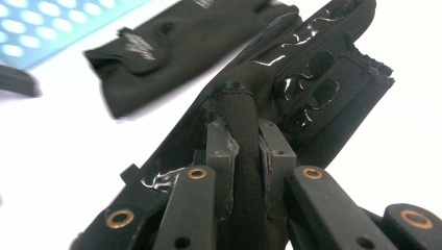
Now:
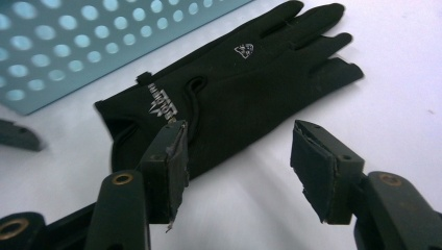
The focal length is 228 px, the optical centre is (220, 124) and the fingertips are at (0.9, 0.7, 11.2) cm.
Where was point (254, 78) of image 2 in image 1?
[213, 20]
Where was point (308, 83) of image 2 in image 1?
[254, 19]
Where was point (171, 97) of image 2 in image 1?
[147, 40]
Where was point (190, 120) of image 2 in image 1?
[162, 51]
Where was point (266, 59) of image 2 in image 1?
[221, 6]
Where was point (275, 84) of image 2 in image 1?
[230, 23]
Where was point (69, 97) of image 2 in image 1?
[60, 53]
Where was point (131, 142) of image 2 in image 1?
[116, 73]
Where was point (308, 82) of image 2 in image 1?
[254, 18]
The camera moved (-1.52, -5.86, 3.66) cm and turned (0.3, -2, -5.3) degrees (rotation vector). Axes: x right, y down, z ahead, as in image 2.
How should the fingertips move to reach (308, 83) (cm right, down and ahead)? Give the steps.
Same point in image 1: (254, 19)
Lens distortion: small
With the camera's turn undone = (254, 19) rotated by (-0.3, 2, 5.3) degrees = (272, 24)
Shift in y = 24 − 83 = -59 px
Pixels from centre = 24 − 124 = -100 px
Depth = (focal length × move down − pixels from centre × move ahead) / shift = (228 × (-5.86) − (-100) × 3.66) / (-59) = (-1336.08 − (-366)) / (-59) = -970.08 / (-59) = 16.4 cm
Right of the camera = (x − centre x) × depth / focal length = (308 − 220) × 16.4 / 228 = 6.3 cm
Down from the camera = (y − centre y) × depth / focal length = (83 − 124) × 16.4 / 228 = -2.9 cm
Offset = (right, down, depth) − fingertips = (6.3, -2.9, 16.4) − (0.9, 0.7, 11.2) = (5.4, -3.6, 5.2) cm
Between the fingers? no
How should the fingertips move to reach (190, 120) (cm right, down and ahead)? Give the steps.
Same point in image 1: (162, 51)
Lens distortion: small
With the camera's turn undone = (162, 51) rotated by (-0.3, 2, 5.3) degrees = (177, 48)
Shift in y = 48 − 120 = -72 px
Pixels from centre = 48 − 124 = -76 px
Depth = (focal length × move down − pixels from centre × move ahead) / shift = (228 × (-5.86) − (-76) × 3.66) / (-72) = (-1336.08 − (-278.16)) / (-72) = -1057.92 / (-72) = 14.7 cm
Right of the camera = (x − centre x) × depth / focal length = (190 − 220) × 14.7 / 228 = -1.9 cm
Down from the camera = (y − centre y) × depth / focal length = (120 − 124) × 14.7 / 228 = -0.3 cm
Offset = (right, down, depth) − fingertips = (-1.9, -0.3, 14.7) − (0.9, 0.7, 11.2) = (-2.8, -1.0, 3.5) cm
Between the fingers? no
